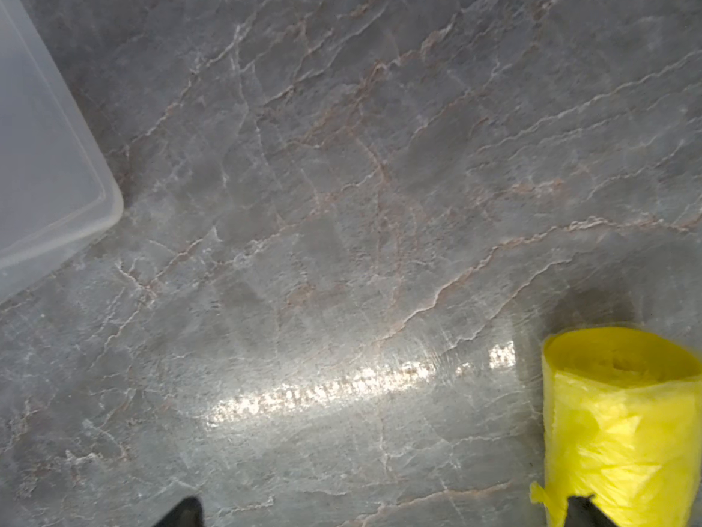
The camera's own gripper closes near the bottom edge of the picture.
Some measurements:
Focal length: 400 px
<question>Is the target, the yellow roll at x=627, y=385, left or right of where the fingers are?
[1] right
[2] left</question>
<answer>1</answer>
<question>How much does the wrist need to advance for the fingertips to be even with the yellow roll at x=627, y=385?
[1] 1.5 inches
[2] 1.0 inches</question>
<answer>1</answer>
